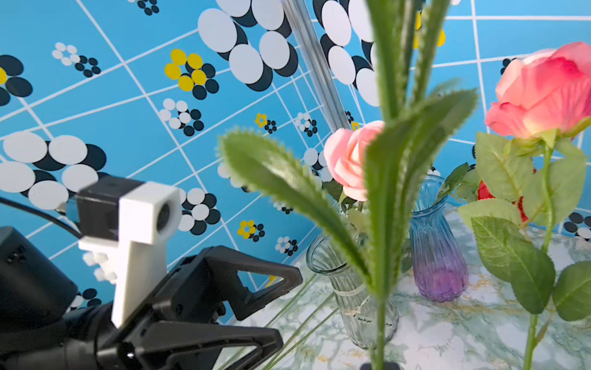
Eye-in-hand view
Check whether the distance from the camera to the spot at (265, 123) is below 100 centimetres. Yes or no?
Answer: yes
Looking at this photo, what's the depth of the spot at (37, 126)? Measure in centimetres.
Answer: The camera is 64 centimetres from the spot at (37, 126).
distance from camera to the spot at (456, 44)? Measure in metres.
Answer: Roughly 0.52 metres from the viewpoint.
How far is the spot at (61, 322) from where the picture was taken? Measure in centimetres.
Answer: That's 27 centimetres.
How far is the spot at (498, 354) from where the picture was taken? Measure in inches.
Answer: Maybe 17 inches.
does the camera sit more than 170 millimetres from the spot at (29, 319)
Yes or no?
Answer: yes
